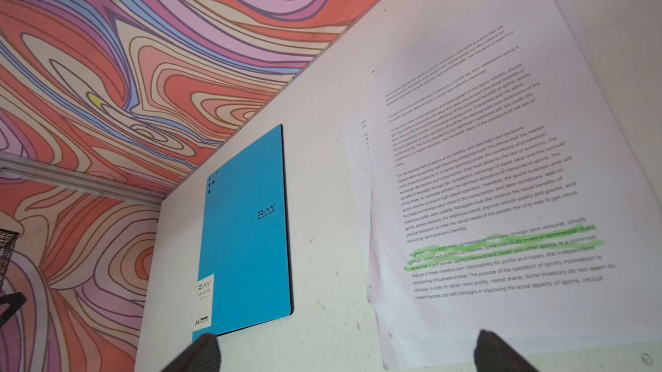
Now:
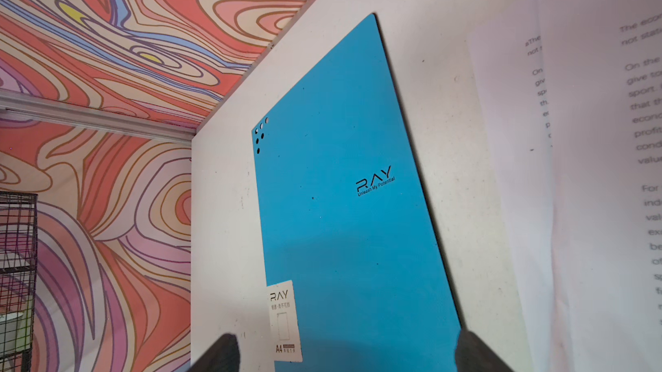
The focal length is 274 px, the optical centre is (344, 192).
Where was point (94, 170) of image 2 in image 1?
[66, 223]
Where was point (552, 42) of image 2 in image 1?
[370, 122]
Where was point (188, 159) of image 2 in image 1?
[154, 219]
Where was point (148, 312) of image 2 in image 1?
[88, 366]
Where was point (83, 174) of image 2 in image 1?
[55, 227]
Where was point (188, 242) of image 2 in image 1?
[142, 296]
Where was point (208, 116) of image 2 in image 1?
[180, 182]
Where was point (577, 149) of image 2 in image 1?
[379, 165]
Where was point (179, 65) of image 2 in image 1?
[166, 139]
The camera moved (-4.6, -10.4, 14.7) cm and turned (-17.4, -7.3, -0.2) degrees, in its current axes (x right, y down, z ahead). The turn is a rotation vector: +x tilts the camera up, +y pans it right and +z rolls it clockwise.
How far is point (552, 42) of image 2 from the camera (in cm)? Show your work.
Match in image 1: (370, 122)
Lens distortion: small, but non-square pixels can throw off triangulation
Estimated depth: about 16.1 cm
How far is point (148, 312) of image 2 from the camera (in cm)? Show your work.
Match in image 1: (88, 366)
Lens distortion: small, but non-square pixels can throw off triangulation
Estimated depth: about 65.2 cm
